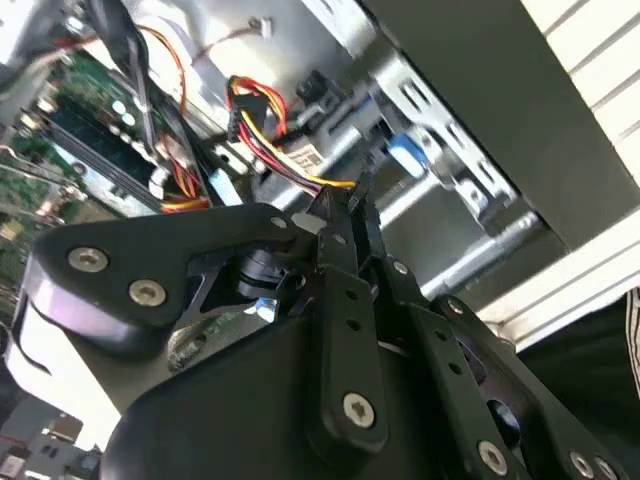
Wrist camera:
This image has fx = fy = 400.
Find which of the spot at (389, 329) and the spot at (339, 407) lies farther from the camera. spot at (389, 329)
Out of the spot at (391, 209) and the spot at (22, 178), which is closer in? spot at (391, 209)
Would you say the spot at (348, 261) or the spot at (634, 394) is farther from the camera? spot at (634, 394)
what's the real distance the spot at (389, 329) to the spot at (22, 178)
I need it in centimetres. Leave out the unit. 34.9
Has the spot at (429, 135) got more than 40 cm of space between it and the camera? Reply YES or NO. NO
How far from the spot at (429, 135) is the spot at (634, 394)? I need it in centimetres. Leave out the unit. 78.4
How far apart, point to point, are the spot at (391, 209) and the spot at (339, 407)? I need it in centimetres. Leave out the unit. 13.5
